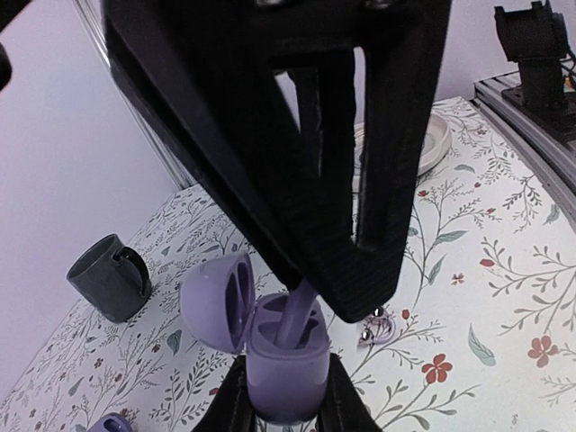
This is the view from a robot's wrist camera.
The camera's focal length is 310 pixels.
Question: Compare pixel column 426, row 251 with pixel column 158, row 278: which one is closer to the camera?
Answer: pixel column 426, row 251

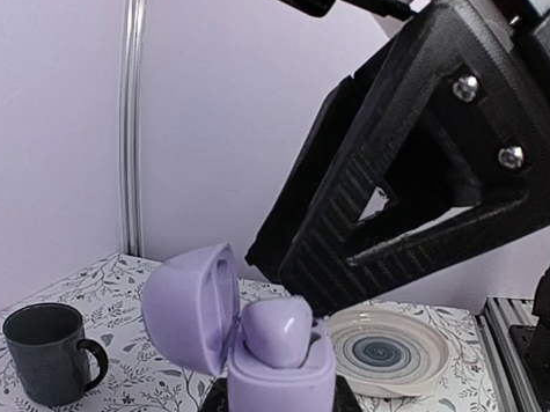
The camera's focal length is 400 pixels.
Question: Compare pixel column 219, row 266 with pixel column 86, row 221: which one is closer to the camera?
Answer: pixel column 219, row 266

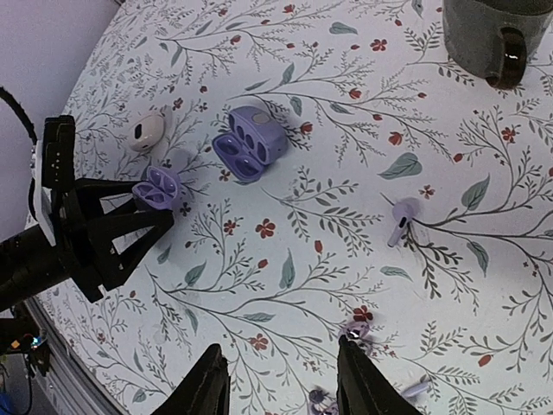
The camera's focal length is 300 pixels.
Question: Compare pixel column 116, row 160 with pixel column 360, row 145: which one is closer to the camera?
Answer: pixel column 360, row 145

